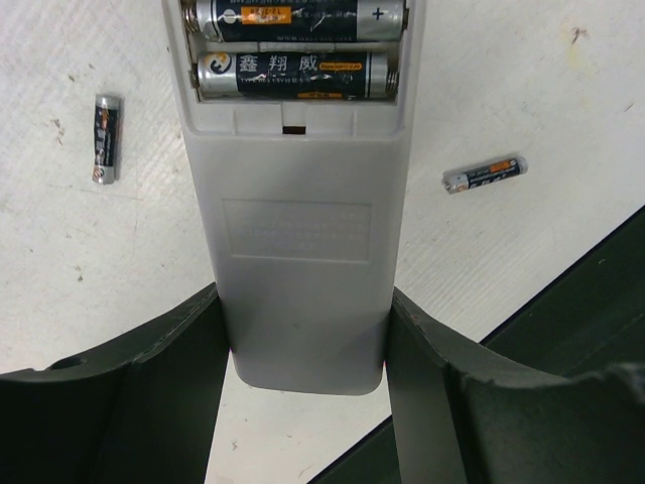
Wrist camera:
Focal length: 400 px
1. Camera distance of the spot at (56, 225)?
roughly 21.3 cm
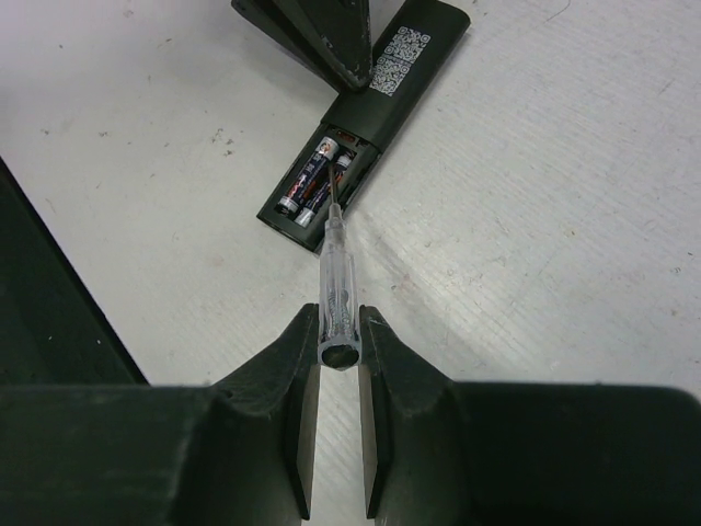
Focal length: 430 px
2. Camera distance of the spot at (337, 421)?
roughly 19.1 cm
